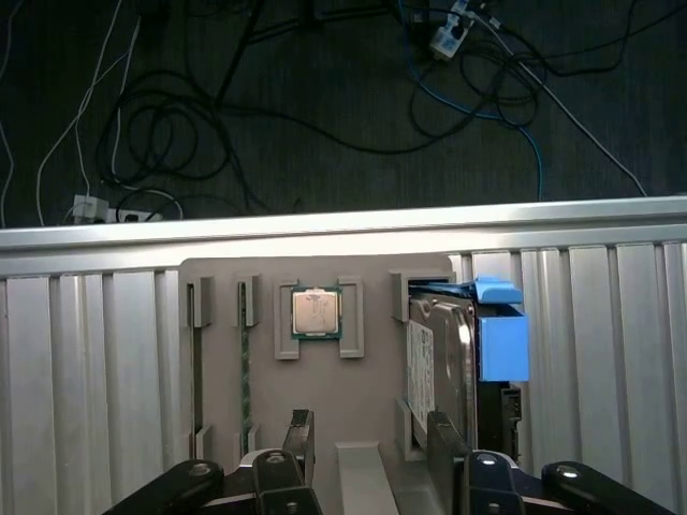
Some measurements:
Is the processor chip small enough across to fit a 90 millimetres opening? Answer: Yes.
